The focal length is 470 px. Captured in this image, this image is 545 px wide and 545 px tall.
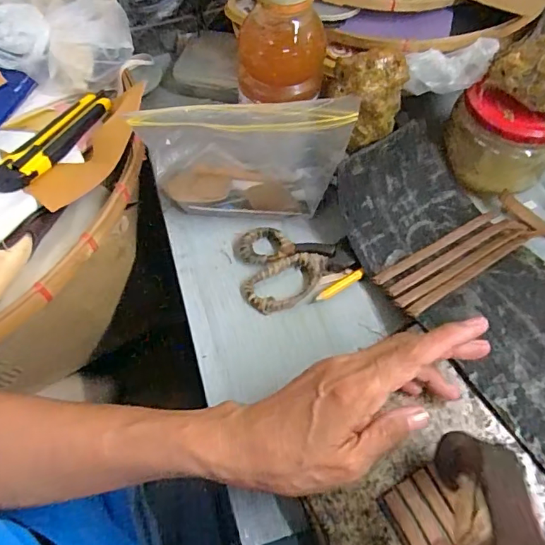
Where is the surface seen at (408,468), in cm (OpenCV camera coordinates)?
(8.5, 11.9, 33.1)

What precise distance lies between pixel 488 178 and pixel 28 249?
15.93 inches

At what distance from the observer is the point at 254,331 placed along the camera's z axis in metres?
0.401

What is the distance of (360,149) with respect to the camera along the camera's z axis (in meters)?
0.383

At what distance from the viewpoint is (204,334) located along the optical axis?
39.6 centimetres

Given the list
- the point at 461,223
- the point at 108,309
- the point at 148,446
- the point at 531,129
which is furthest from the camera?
the point at 108,309

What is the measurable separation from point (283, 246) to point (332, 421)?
0.565 ft

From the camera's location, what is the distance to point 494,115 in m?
0.389

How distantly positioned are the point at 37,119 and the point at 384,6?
35.5 centimetres

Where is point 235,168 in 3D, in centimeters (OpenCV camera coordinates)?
(-3.7, -10.2, 43.8)

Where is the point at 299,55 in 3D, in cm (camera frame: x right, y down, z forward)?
(2.0, -17.1, 34.5)

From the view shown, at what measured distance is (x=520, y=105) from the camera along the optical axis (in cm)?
37.6

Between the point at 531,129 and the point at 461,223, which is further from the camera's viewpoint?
the point at 461,223

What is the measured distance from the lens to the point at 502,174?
42.4 centimetres

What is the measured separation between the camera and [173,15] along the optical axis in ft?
1.581

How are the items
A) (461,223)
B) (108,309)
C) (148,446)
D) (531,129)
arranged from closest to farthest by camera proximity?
(148,446)
(531,129)
(461,223)
(108,309)

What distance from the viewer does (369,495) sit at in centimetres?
32.6

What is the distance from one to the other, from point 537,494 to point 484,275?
148mm

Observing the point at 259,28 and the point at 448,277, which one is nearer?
the point at 259,28

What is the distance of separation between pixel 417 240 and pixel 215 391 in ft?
0.694

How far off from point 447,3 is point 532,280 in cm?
26.0

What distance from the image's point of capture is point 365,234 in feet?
1.347

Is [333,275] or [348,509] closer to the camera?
[348,509]
